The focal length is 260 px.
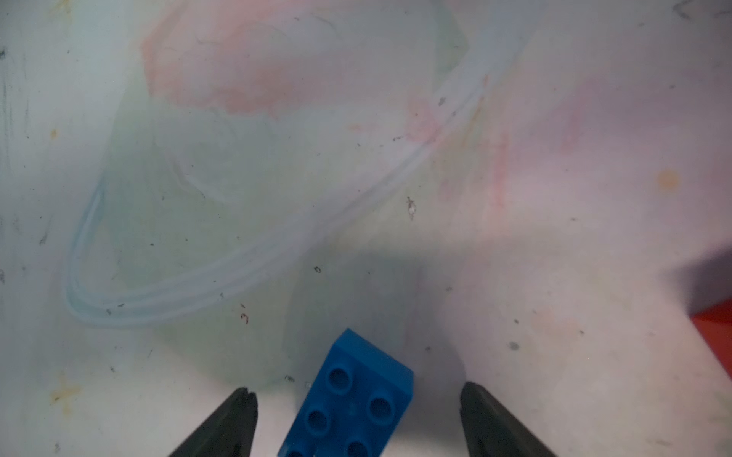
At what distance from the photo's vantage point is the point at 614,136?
0.088m

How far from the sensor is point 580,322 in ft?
0.293

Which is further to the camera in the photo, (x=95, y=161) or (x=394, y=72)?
(x=95, y=161)

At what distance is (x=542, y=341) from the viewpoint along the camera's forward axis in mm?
92

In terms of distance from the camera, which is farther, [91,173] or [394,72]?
[91,173]

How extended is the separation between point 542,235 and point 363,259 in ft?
0.218

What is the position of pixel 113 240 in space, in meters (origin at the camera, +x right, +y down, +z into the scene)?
(-0.130, -0.002, 0.137)

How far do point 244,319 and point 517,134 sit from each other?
0.438 feet

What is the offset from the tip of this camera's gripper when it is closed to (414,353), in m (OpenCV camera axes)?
(0.022, -0.010, 0.006)

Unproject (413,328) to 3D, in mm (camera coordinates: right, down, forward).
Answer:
(22, 31, 101)

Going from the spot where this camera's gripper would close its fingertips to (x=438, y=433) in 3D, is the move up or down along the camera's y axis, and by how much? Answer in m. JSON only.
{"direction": "down", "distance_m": 0.017}

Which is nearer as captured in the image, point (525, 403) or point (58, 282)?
point (525, 403)

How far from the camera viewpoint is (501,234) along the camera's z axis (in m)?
0.095

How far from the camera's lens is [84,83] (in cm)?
14.4

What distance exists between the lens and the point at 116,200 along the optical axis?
5.40 inches

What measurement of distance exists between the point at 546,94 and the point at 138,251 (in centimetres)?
19.4

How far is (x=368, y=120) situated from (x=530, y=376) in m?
0.111

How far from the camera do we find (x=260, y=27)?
12.0 cm

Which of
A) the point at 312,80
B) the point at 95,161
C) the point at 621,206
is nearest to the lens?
the point at 621,206

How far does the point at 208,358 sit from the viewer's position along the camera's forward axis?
122mm

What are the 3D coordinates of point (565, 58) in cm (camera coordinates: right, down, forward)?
(7.4, -6.3, 9.2)

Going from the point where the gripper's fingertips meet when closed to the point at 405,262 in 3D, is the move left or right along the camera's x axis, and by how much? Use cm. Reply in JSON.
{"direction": "right", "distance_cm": 1.9}

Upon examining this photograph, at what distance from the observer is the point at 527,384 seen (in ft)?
0.302

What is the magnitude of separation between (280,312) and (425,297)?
0.206ft

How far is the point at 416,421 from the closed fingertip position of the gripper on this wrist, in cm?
2.7

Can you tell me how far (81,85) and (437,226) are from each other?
8.14 inches

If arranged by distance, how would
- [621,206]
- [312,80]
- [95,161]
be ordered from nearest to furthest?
1. [621,206]
2. [312,80]
3. [95,161]
